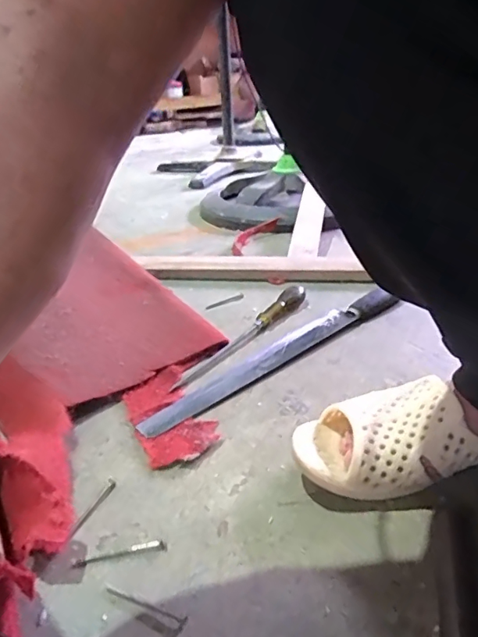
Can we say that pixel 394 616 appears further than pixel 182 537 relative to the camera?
No

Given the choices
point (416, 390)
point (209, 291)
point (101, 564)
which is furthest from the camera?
point (209, 291)

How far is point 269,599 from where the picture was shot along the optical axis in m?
0.35

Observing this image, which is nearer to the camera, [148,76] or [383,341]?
[148,76]

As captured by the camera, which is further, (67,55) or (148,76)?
(148,76)

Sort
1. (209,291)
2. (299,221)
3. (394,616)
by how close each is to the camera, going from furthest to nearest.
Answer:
1. (299,221)
2. (209,291)
3. (394,616)

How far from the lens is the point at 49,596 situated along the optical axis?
365mm

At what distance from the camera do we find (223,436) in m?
0.51

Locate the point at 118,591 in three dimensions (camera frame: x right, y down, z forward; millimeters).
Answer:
(-88, 200, 365)

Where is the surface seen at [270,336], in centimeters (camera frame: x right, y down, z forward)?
(4.4, 2.4, 69.2)

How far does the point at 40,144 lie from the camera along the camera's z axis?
22.6 centimetres

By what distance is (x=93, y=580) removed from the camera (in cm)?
37.4

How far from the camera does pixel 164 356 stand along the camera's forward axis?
627 millimetres

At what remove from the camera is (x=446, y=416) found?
411 millimetres

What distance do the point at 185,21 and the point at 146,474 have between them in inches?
14.77

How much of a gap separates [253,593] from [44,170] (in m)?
0.31

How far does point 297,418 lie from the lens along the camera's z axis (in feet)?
1.74

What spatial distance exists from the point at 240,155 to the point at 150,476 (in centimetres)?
163.3

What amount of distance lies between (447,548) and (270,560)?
0.13m

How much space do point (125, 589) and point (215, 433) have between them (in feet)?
0.58

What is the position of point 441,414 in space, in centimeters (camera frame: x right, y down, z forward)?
(16.8, 7.9, 41.3)

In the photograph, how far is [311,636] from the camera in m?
0.33

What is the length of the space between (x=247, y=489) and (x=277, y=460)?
43 mm
